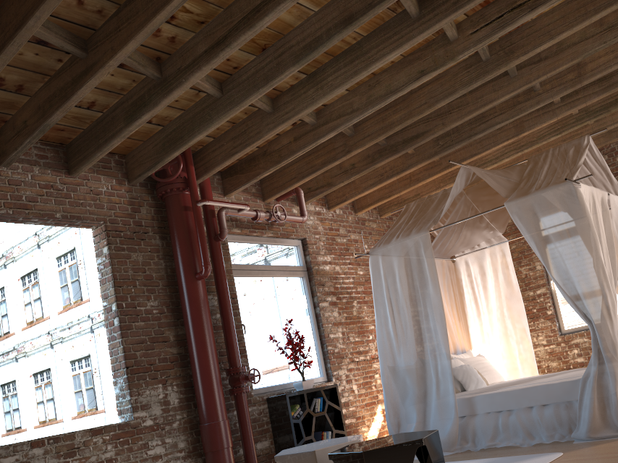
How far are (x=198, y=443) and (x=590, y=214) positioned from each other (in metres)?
4.07

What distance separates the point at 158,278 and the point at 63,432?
2432 centimetres

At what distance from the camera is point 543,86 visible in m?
6.63

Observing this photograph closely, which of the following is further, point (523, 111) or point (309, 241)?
point (309, 241)

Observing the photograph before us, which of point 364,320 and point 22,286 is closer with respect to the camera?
point 364,320

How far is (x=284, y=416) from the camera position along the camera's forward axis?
21.5 ft

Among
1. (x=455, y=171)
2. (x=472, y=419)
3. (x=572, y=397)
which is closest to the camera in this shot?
(x=572, y=397)

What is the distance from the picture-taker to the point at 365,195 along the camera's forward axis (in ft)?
29.0

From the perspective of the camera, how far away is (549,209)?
534 centimetres

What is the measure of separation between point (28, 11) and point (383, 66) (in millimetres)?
2940

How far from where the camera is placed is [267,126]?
595 cm

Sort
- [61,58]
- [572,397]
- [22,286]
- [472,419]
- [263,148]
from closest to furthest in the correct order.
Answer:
[61,58]
[572,397]
[472,419]
[263,148]
[22,286]

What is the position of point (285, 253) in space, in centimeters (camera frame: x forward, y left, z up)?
(778, 28, -27)

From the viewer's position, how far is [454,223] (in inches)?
234

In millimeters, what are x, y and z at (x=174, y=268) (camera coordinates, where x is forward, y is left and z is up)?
(6394, 1319, -373)

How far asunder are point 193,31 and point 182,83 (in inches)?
14.5

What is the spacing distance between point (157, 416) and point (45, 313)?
82.5 ft

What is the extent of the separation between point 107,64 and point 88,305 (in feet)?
77.3

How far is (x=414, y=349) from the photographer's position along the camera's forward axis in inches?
241

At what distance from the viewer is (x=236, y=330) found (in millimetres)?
6733

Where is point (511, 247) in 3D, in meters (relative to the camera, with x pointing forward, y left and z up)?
(9.23, -2.98, -0.23)

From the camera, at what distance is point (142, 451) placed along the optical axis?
5535 mm

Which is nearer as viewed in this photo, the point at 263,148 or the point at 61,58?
the point at 61,58
